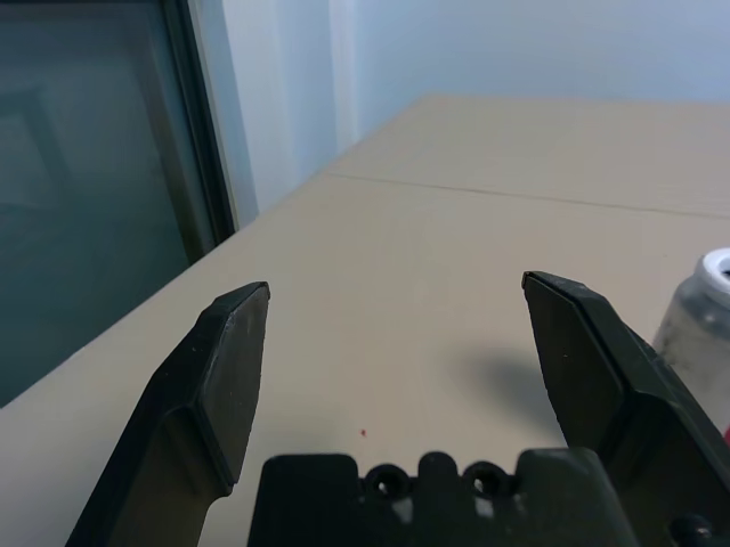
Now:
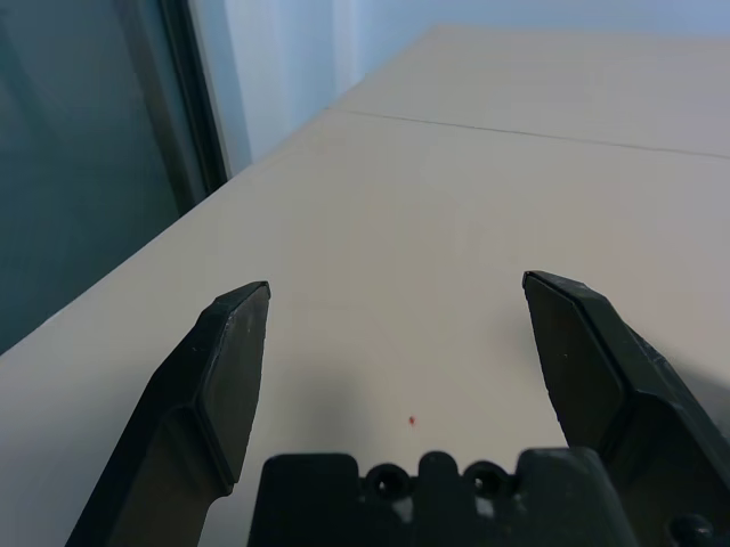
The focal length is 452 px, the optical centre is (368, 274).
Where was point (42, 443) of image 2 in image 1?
[68, 454]
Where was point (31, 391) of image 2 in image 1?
[59, 412]
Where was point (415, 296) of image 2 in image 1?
[390, 334]
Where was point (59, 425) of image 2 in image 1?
[82, 440]
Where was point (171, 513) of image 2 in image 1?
on the gripper
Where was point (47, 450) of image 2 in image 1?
[72, 459]
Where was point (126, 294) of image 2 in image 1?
[140, 332]
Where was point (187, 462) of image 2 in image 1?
on the gripper
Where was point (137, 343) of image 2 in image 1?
[149, 373]
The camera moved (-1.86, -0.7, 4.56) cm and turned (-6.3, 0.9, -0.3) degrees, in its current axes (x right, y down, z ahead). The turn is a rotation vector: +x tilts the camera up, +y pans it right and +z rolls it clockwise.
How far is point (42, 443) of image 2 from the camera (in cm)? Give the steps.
In image 1: (68, 454)
Lens distortion: small
With the camera's turn undone = (68, 454) rotated by (6.3, -0.9, 0.3) degrees = (68, 399)
Parallax in y = 399 - 443 = -44 px
Pixels from centre = 399 - 274 = 125 px
Depth = (focal length * move down - pixels from centre * move ahead) / parallax = (452 * (-0.7) - 125 * 4.56) / (-44) = (-316.4 - 570) / (-44) = -886.4 / (-44) = 20.1 cm
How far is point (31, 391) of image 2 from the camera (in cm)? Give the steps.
In image 1: (59, 412)
Lens distortion: small
With the camera's turn undone = (59, 412) rotated by (6.3, -0.9, 0.3) degrees = (56, 359)
Parallax in y = 359 - 391 = -32 px
Pixels from centre = 359 - 274 = 85 px
Depth = (focal length * move down - pixels from centre * move ahead) / parallax = (452 * (-0.7) - 85 * 4.56) / (-32) = (-316.4 - 387.6) / (-32) = -704 / (-32) = 22.0 cm
